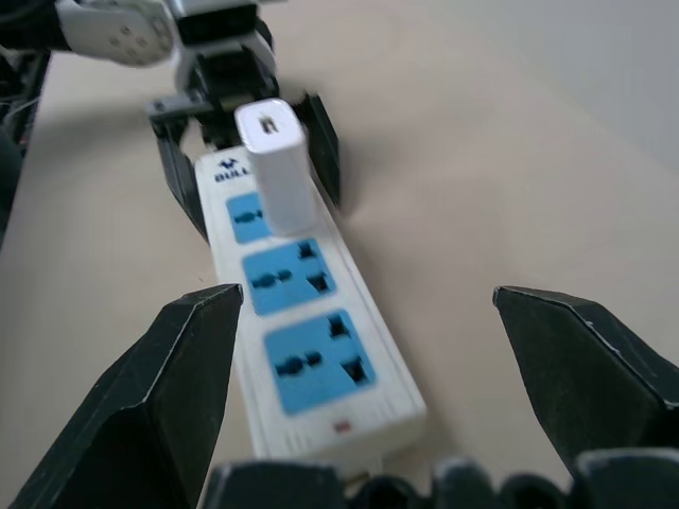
The physical width of the charger near (x=274, y=164) comes out to 0.9 in.
The object referred to as the charger near (x=274, y=164) is roughly 2.4 in long.
Measured in 3D, the distance from the charger near (x=274, y=164) to the strip near (x=309, y=366) is 3.2 in.
